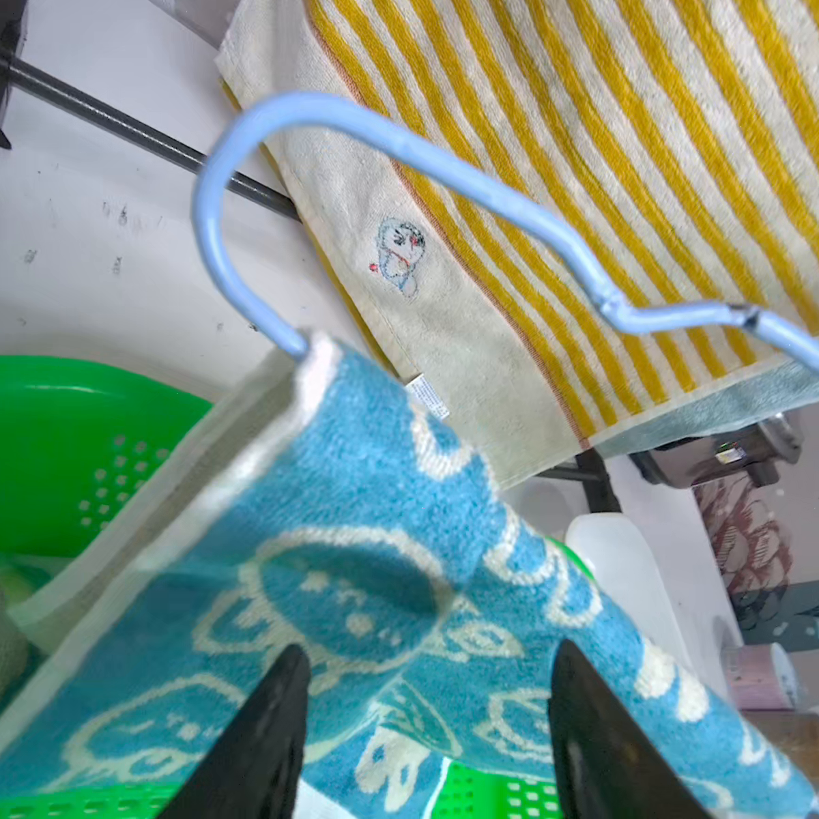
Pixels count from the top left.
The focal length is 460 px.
Operator: Estimate the sideways and vertical offset of the light-blue towel at <328, 530> from the gripper's line of sight. Roughly is fine. Reply in plain English.
Robot: Approximately 1 in left and 1 in up.
